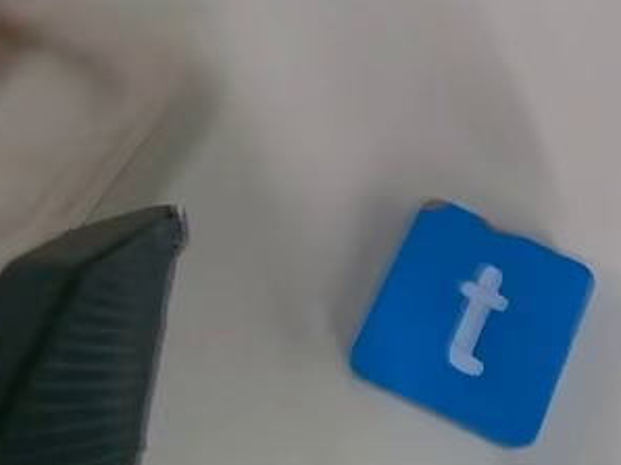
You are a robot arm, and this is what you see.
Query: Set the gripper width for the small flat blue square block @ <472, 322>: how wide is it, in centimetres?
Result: 3
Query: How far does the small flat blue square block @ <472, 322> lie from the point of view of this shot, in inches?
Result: 5
